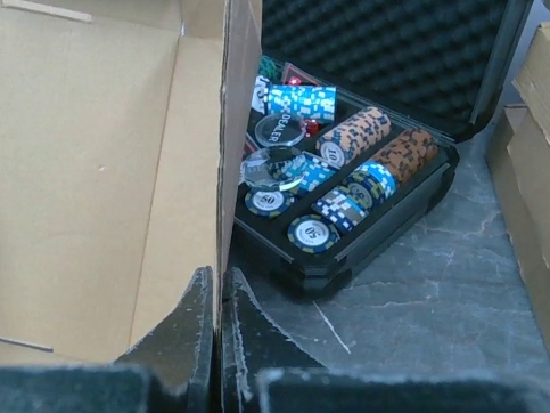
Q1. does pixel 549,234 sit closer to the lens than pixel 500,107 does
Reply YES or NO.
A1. YES

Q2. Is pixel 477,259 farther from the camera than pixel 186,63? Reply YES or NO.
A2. YES

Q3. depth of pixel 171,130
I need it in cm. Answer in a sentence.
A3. It's about 31.1 cm away.

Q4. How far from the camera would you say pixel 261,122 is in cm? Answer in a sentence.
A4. It's about 49.9 cm away.

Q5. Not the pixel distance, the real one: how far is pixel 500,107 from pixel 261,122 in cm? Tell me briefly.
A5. Best guess: 24.5 cm.

